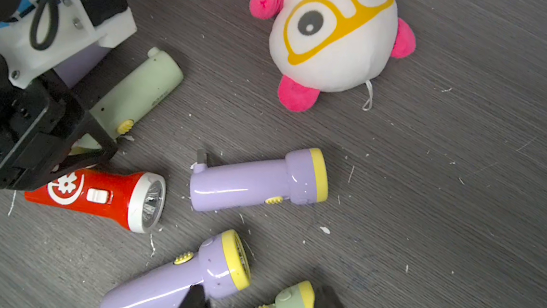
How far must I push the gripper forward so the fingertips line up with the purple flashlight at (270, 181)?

161 millimeters

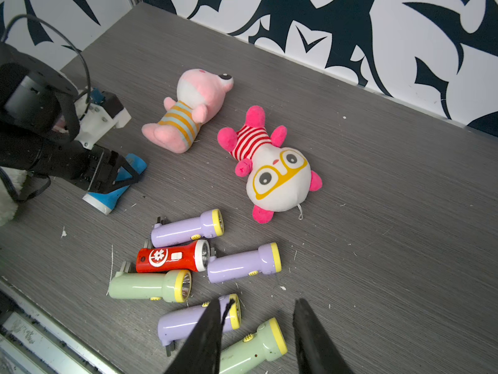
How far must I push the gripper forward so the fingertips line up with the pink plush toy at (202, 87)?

384 millimeters

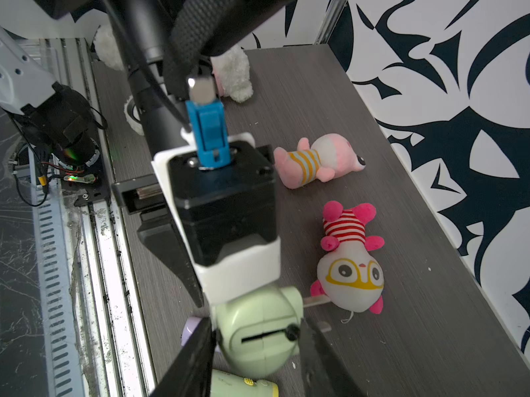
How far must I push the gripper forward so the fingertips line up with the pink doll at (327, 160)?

397 millimeters

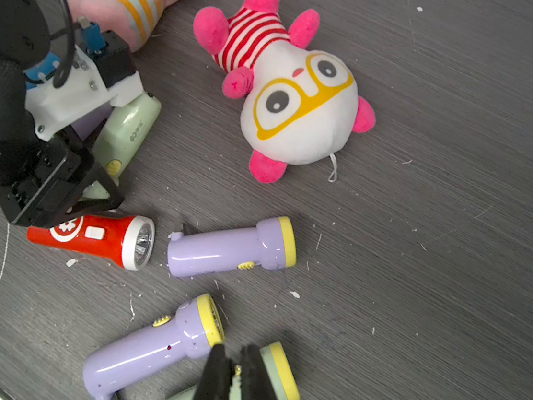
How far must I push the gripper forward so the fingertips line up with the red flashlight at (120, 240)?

174 millimeters

